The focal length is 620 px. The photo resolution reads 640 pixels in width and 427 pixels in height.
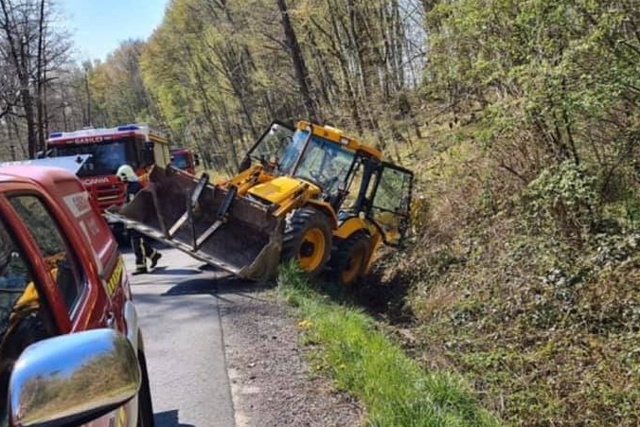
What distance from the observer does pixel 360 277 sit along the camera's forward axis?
10.9 meters

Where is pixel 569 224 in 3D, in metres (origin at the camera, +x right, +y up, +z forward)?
(3.40, -0.16, 8.38)

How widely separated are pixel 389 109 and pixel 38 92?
2024 centimetres

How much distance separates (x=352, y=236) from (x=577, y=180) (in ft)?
12.4

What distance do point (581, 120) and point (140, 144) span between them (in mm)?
10367

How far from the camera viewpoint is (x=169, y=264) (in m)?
11.3

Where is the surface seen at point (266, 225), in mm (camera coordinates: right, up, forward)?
(-770, -180, 8894)

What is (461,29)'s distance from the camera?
8.64 meters

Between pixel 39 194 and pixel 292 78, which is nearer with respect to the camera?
pixel 39 194

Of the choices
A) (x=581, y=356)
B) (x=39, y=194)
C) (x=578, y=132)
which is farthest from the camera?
(x=578, y=132)

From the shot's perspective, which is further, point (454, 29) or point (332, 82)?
point (332, 82)

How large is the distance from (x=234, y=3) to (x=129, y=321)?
2745cm

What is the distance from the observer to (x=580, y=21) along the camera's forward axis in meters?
6.89

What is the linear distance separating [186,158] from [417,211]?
17.0 m

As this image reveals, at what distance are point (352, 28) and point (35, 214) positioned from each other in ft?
68.9

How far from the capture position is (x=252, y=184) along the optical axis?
10153mm

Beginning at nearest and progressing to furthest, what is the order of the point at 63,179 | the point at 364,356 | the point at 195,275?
the point at 63,179, the point at 364,356, the point at 195,275

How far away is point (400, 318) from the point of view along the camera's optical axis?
30.4 ft

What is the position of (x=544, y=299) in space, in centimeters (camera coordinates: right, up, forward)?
(268, -103, 731)

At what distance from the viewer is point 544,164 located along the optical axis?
913 cm

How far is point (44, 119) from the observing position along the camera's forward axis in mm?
35068

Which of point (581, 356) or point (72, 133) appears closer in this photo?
point (581, 356)

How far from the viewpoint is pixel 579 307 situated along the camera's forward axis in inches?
272
